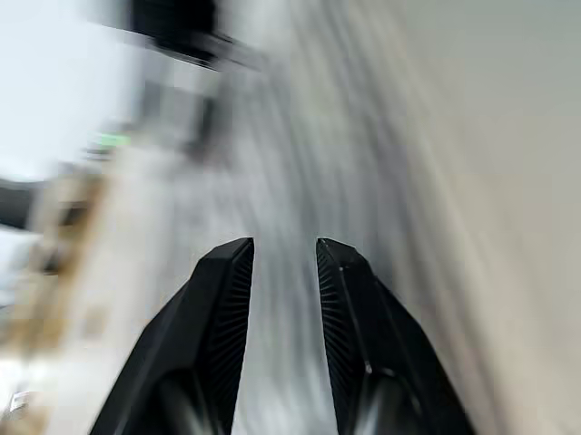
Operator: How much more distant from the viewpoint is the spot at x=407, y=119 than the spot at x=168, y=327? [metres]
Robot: 0.072 metres
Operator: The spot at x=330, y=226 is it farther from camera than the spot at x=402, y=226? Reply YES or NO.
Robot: YES
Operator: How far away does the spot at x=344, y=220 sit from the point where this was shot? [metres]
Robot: 0.133 metres
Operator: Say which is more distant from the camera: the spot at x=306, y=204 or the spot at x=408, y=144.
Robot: the spot at x=306, y=204
